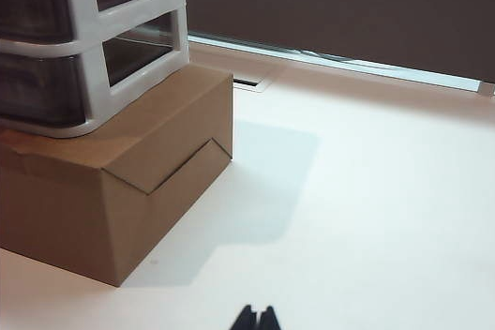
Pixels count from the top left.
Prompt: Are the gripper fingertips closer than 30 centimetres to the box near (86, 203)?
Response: Yes.

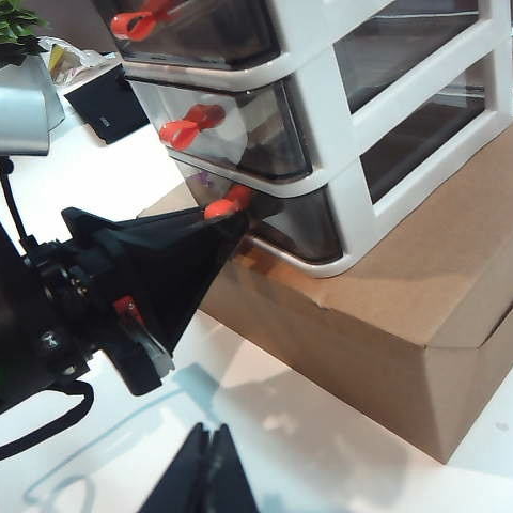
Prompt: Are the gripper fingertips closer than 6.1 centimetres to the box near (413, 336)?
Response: No.

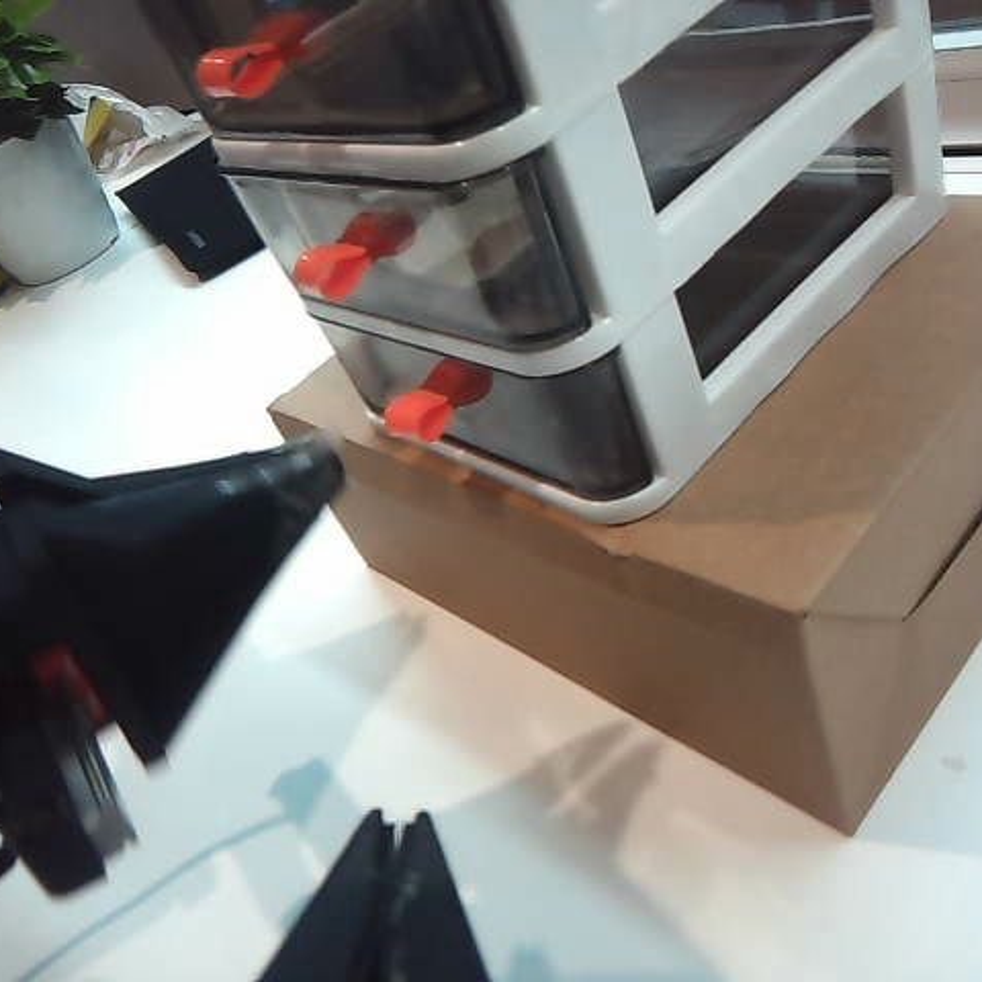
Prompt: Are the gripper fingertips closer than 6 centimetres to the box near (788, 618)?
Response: No.

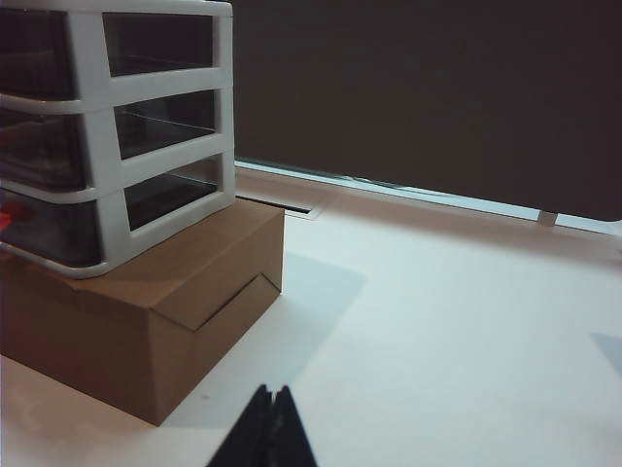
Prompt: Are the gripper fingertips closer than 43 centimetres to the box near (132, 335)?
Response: Yes.

